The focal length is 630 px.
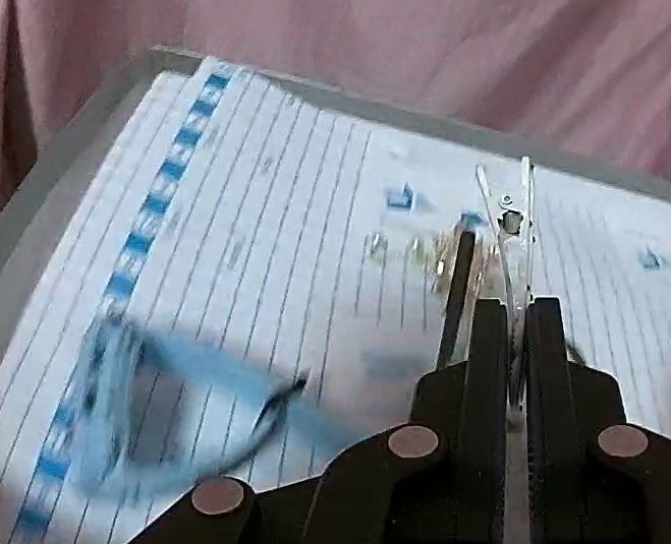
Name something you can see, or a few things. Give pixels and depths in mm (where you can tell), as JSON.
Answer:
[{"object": "silver metal hair clip", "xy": [510, 222]}, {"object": "blue watch", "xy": [136, 410], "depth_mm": 181}, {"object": "grey tray", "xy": [55, 186], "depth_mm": 238}]

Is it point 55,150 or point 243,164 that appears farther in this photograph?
point 243,164

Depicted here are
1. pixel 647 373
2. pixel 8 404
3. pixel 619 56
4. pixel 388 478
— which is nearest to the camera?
pixel 388 478

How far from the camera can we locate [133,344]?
180 mm

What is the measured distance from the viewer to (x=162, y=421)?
18.3cm

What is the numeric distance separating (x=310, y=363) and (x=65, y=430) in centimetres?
9.5

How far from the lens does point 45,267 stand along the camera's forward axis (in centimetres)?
22.6

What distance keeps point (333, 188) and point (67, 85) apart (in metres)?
0.561

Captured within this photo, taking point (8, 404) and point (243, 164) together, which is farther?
point (243, 164)

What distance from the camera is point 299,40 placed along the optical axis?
719 millimetres

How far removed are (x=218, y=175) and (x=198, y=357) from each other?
3.98 inches

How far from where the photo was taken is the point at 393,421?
225mm

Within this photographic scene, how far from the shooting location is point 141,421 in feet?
0.585

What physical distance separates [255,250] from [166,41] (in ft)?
1.917

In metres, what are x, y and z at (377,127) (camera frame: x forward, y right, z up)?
(0.320, 0.021, 0.075)

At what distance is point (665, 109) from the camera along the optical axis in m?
0.699

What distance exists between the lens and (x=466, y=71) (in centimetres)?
70.2

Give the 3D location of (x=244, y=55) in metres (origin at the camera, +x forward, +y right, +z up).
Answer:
(0.747, -0.122, 0.263)
